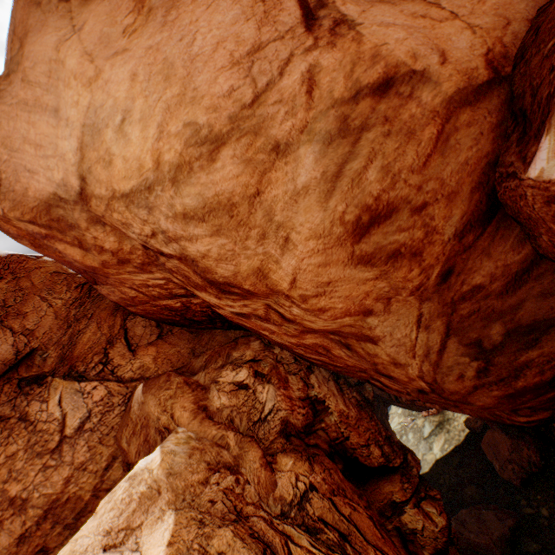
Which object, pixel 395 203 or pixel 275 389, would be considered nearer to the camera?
pixel 395 203

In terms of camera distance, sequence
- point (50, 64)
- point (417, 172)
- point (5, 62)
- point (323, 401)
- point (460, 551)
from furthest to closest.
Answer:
point (460, 551), point (323, 401), point (5, 62), point (50, 64), point (417, 172)

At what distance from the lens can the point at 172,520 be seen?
7.77 meters

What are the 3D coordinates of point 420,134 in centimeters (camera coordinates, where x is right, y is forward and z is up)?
(300, 584, 300)

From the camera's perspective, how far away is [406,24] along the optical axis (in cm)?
612

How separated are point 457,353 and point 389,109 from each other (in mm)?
6537

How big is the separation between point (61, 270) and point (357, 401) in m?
20.3

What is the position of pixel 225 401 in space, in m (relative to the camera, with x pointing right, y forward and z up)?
(-2.27, 11.99, -5.34)

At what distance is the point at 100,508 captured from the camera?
26.9 feet

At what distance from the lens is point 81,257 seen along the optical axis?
1048 cm

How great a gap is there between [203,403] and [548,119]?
13130 mm

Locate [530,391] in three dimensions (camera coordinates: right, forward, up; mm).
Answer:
(7270, 7980, -3279)

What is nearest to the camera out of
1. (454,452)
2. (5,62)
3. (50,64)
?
(50,64)

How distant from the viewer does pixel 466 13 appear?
6.25m

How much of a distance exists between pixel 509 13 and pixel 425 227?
5017 millimetres

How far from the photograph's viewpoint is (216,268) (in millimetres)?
7754

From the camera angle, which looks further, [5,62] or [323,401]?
[323,401]

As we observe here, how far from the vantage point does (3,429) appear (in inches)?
473

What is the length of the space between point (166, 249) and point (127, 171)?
227cm

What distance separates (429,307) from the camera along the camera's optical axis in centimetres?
752

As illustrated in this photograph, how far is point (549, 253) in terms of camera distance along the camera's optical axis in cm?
628

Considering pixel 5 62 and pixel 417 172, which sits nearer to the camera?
pixel 417 172

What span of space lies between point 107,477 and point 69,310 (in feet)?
33.4
